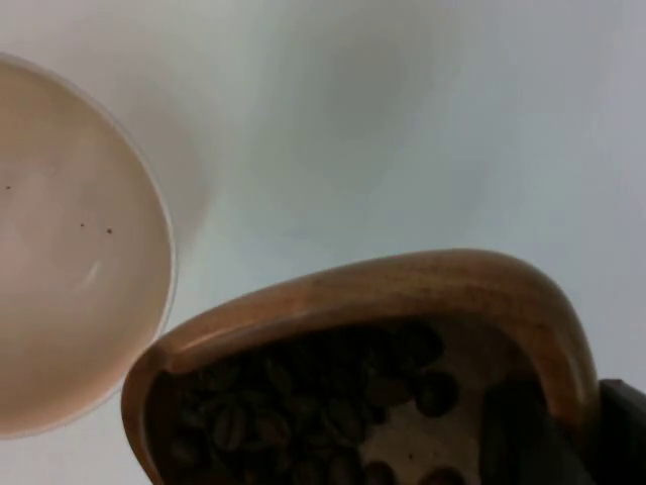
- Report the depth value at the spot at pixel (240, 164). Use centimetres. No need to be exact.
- 35 cm.
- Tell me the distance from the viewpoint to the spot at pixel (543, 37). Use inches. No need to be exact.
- 14 in.
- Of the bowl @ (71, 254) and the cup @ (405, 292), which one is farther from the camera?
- The bowl.
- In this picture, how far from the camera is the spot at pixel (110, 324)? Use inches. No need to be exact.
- 13 in.
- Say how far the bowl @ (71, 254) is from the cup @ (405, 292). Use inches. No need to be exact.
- 11 in.
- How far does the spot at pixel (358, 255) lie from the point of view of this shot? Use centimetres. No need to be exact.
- 35 cm.
